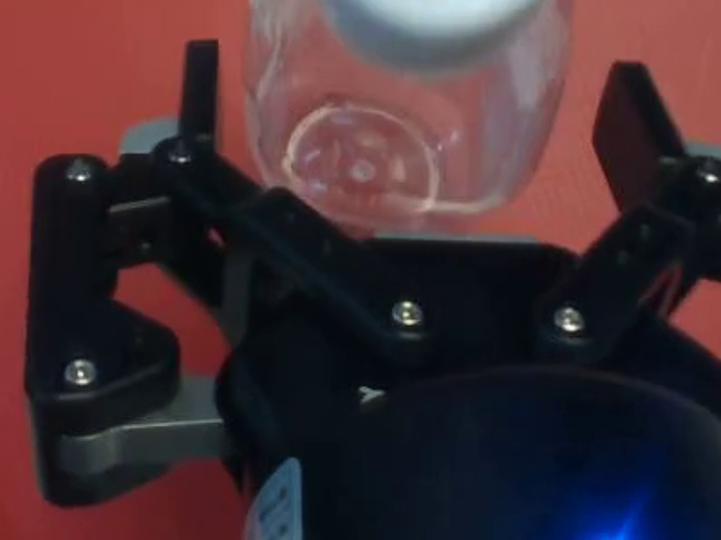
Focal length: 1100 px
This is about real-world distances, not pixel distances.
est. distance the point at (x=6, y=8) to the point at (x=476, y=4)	0.27 m.
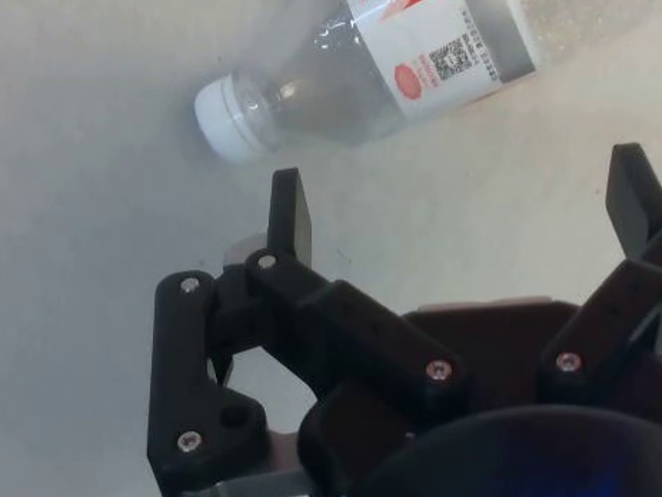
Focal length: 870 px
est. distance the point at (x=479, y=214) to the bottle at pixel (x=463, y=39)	0.13 m.
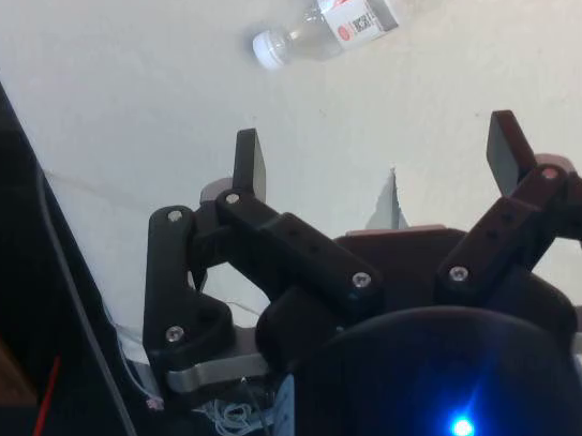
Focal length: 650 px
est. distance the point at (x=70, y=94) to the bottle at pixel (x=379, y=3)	0.32 m.
